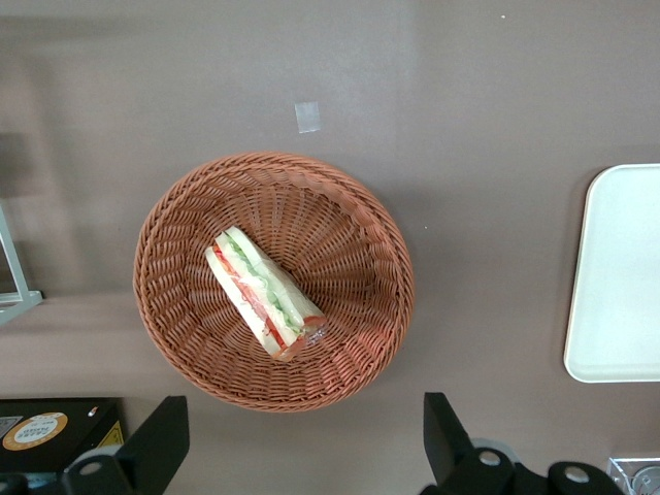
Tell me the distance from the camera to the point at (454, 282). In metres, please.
About 0.472 m

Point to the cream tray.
(619, 278)

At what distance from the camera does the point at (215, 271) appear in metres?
About 0.413 m

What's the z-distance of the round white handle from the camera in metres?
I can't answer that: there isn't a round white handle in the photo.

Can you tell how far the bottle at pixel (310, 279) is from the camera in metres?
I don't see any bottle in this image.

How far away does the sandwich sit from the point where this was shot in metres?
About 0.376 m

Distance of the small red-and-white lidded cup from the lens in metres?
The camera can't see the small red-and-white lidded cup from here.

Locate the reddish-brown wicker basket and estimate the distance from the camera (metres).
(351, 226), 0.444 m

